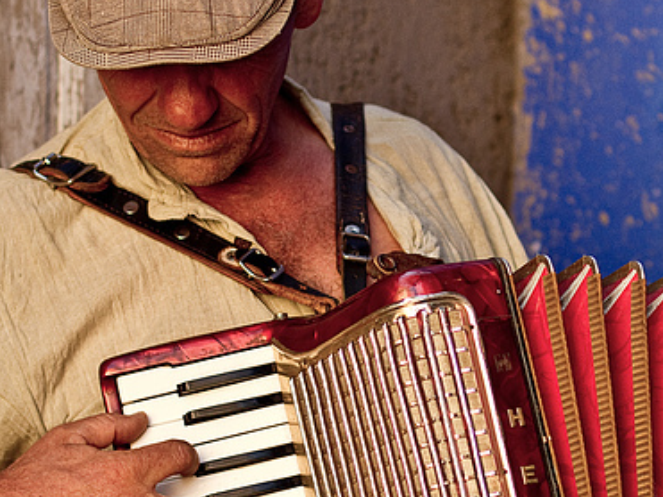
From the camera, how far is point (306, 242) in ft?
5.60

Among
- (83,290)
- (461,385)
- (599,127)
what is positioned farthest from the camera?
(599,127)

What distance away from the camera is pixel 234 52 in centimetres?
148

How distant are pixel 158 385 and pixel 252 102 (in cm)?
43

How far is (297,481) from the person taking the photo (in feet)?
4.22

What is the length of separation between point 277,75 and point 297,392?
0.51 meters

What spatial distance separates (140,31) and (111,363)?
0.39m

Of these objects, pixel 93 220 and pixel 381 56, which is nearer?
pixel 93 220

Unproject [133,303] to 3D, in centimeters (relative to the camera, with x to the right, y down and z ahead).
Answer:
(-25, 7, 159)

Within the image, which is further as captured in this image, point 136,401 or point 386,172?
point 386,172

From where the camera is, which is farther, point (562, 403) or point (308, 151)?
point (308, 151)

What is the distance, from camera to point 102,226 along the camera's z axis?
1.62 metres

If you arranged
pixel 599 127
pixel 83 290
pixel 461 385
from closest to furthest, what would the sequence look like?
pixel 461 385
pixel 83 290
pixel 599 127

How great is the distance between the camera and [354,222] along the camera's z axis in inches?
66.0

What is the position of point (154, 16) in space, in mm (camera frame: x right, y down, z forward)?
(-201, -266, 1458)

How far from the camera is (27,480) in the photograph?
1370 mm

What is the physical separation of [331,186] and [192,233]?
0.26 metres

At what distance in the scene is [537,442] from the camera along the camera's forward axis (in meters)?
1.14

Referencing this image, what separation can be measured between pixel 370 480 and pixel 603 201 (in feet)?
5.25

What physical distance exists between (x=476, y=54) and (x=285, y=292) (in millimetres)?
1415

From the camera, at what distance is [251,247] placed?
5.23 feet

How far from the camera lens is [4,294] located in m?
1.56

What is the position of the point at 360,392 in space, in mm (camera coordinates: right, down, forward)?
(29, 143, 1215)
